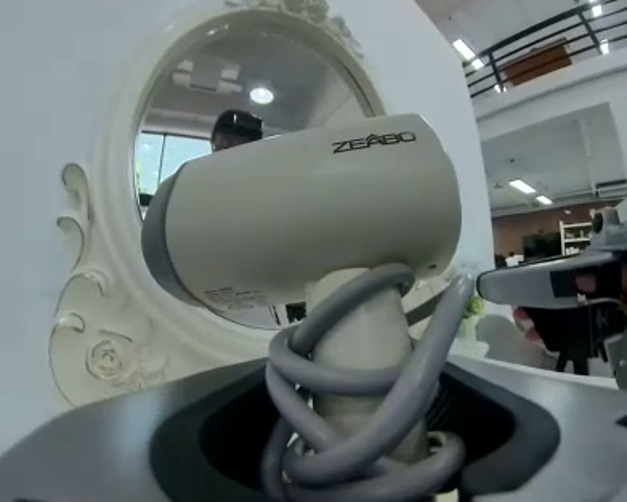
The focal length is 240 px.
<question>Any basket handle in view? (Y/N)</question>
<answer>N</answer>
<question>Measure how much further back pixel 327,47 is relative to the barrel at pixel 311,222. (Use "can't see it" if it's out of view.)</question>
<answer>about 12.8 inches</answer>
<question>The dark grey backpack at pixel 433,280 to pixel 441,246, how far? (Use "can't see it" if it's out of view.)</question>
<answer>can't see it</answer>
